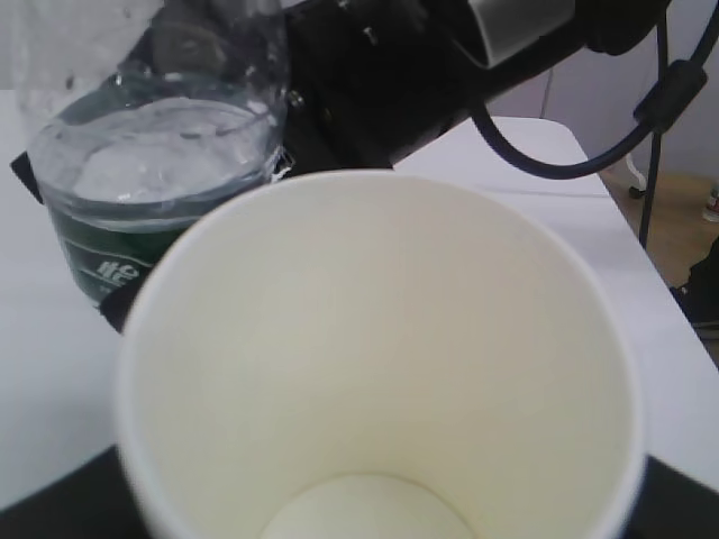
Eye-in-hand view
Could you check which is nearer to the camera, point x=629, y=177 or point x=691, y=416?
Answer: Point x=691, y=416
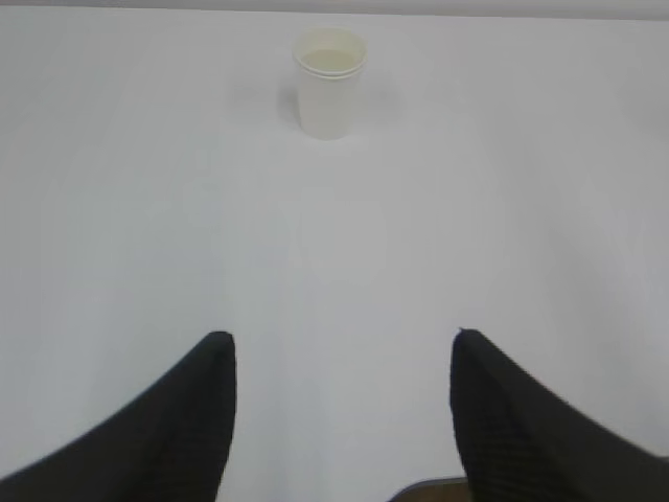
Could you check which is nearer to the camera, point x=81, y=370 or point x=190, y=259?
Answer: Point x=81, y=370
